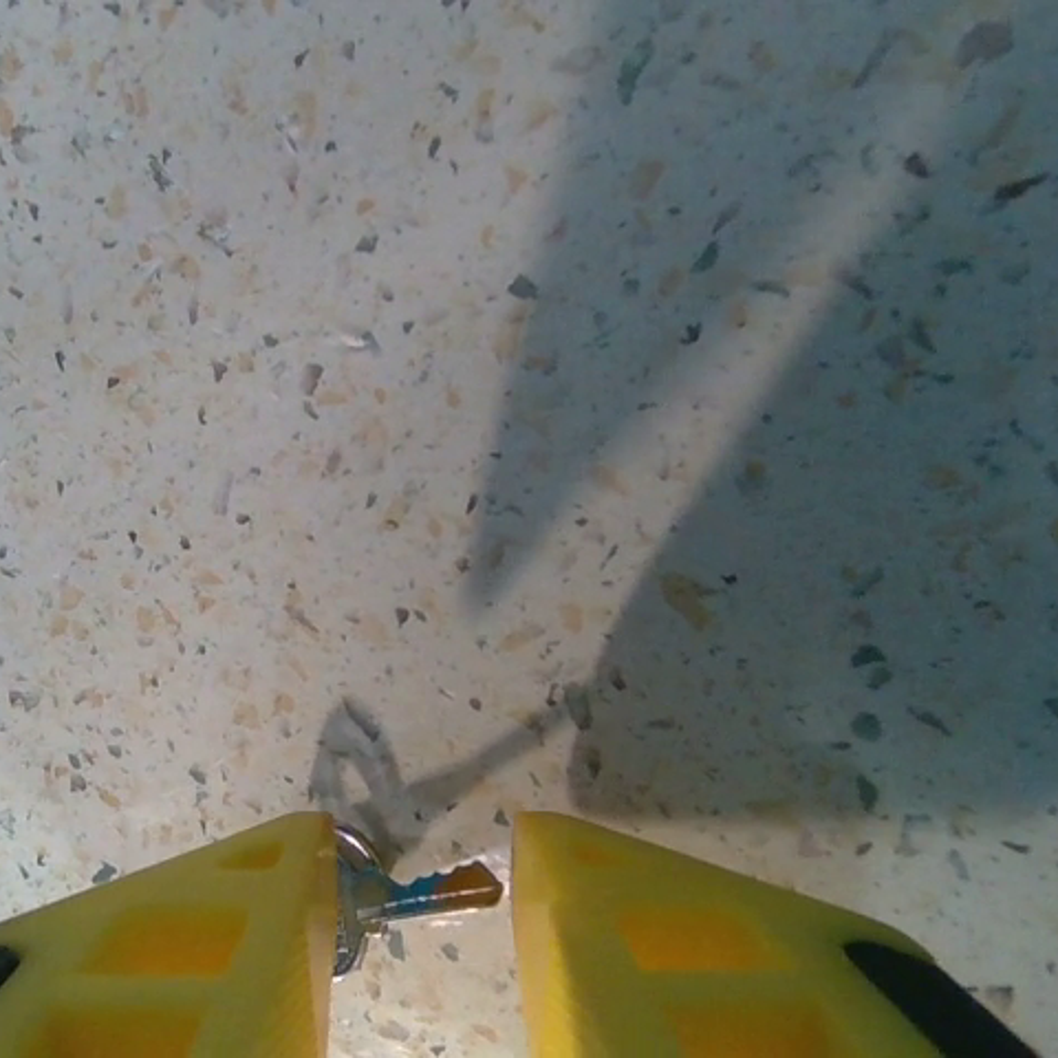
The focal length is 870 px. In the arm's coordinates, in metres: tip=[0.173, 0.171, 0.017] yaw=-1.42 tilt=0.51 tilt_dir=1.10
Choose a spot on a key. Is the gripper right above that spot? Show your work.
Key: at (444, 893)
Going straight down, the gripper lands at: (455, 821)
Gap right in the image ≈ -0.002 m
Gap up in the image ≈ -0.010 m
Image right, in the arm's axes = (cos(yaw), sin(yaw)) = (cos(-1.42), sin(-1.42)) = (0.150, -0.989)
Image up, in the arm's axes = (-sin(yaw), cos(yaw)) = (0.989, 0.150)
Move = gap right × image right + gap up × image up = -0.002 × (0.150, -0.989) + (-0.010) × (0.989, 0.150) = (-0.010, 0.000) m
Target = tip + move = (0.173, 0.171) + (-0.010, 0.000) = (0.163, 0.171) m
Length of the move = √((-0.010)² + 0.000²) = 0.010 m
Lined up (within 0.02 m)? 0.010 < 0.02, so yes
